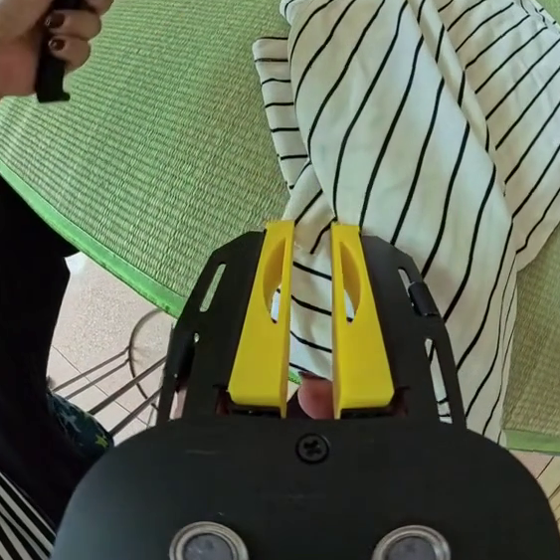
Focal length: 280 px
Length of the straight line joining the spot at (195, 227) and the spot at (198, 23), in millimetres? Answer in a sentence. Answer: A straight line from the spot at (195, 227) to the spot at (198, 23) would be 216mm long.
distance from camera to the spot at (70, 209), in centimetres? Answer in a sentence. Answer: The estimated depth of the spot at (70, 209) from the camera is 23.8cm.
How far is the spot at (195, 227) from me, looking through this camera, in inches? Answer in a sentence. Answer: From where the picture was taken, the spot at (195, 227) is about 8.6in away.
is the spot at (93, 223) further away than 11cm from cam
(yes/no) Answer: yes
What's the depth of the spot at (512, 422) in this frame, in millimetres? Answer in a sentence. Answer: From the viewpoint of this photo, the spot at (512, 422) is 189mm away.
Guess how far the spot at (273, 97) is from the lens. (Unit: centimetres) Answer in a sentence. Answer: From the lens, the spot at (273, 97) is about 18.7cm away.
